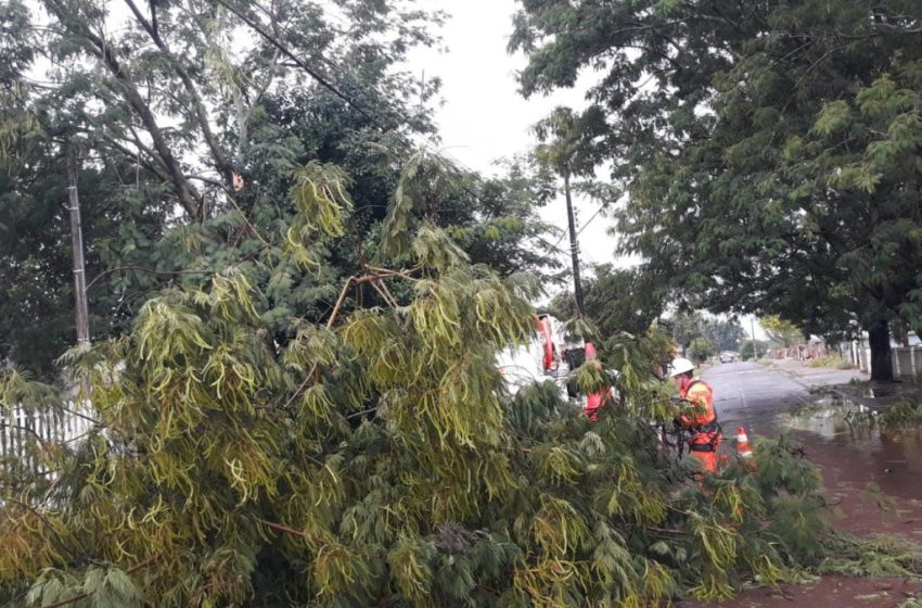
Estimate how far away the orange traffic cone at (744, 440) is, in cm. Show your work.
Endpoints: (743, 426), (743, 458)
Actual span ≈ 28.9 cm
Span in pixels = 458 - 426 = 32 px
Focal length ≈ 790 px
Distance from the camera = focal length × actual span / span in pixels = 790 × 28.9 / 32 = 713.5 cm
